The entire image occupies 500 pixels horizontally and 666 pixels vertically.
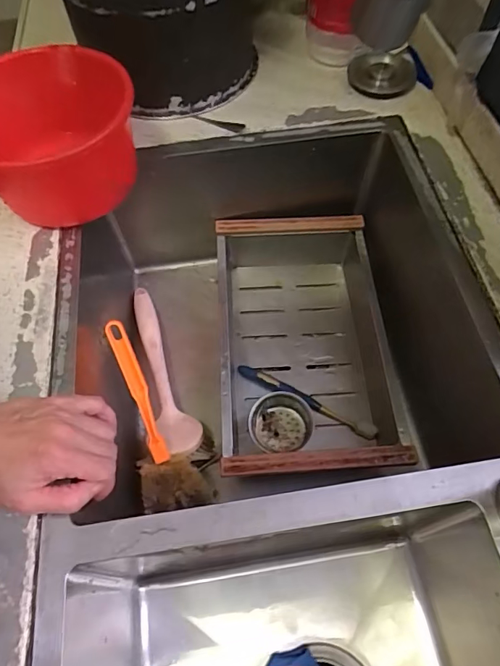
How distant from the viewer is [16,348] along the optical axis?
1.334 feet

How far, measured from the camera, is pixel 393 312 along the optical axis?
0.702 m

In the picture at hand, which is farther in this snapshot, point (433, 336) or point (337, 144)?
point (433, 336)

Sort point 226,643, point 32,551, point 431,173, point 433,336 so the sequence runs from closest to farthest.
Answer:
point 32,551
point 431,173
point 226,643
point 433,336

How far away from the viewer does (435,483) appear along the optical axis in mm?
342

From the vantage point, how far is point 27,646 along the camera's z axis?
0.298 meters

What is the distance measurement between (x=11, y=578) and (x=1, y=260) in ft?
0.965

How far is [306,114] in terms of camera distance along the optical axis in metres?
0.543

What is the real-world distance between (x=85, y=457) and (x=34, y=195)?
247 millimetres

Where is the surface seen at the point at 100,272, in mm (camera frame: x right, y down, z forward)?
(-212, -86, 640)

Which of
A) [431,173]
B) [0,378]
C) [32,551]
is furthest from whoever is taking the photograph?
[431,173]

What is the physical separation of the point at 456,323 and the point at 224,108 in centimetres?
44.2

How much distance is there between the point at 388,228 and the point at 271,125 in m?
0.214

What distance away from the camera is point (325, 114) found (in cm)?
54.8

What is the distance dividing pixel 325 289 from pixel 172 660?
517mm

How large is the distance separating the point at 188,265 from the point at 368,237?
267 millimetres

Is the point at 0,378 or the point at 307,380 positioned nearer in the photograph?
the point at 0,378

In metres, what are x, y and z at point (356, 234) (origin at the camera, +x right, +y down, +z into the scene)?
(0.144, -0.133, 0.613)

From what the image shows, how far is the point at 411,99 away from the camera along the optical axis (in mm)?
552

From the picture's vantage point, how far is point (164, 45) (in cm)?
49.5

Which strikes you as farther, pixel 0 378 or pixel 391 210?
pixel 391 210

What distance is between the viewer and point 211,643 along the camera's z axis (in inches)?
22.05

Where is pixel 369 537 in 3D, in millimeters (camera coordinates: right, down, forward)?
(124, 212, 466)
